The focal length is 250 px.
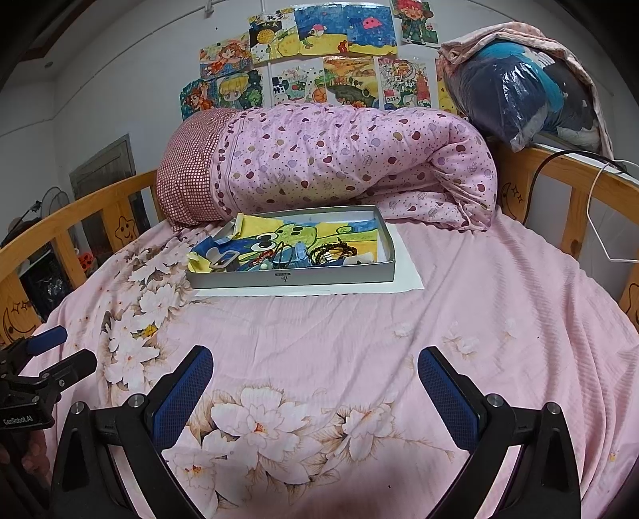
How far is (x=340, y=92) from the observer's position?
3.138 ft

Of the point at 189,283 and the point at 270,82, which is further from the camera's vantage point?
the point at 270,82

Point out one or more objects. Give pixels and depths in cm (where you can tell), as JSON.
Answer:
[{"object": "dark beaded bracelet", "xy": [339, 246]}, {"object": "pink floral bedsheet", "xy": [360, 323], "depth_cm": 28.7}]

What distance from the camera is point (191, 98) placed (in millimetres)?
968

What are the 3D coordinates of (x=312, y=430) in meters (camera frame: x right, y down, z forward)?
(-0.002, 0.129, 0.179)

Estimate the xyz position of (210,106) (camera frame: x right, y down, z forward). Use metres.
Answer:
(-0.566, -0.929, 1.001)

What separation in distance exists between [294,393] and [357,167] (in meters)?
0.434

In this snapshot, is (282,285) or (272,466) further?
(282,285)

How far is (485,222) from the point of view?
427 mm

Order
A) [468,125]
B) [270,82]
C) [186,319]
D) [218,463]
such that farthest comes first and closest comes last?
[270,82], [468,125], [186,319], [218,463]

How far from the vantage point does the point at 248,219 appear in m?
0.565

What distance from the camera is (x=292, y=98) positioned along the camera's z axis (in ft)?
3.237

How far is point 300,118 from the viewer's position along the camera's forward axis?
0.537 m

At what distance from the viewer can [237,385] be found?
229mm

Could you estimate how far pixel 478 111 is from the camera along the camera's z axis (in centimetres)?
38.9

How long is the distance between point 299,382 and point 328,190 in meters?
0.418

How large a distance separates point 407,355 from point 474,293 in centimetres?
13.9

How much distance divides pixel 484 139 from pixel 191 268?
0.778m
